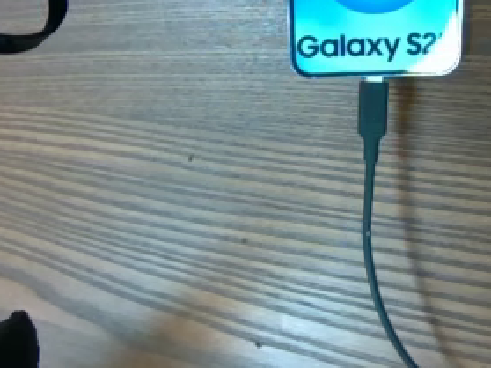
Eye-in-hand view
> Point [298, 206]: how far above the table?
0.0in
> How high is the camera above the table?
9.7in
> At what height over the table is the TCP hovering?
6.7in
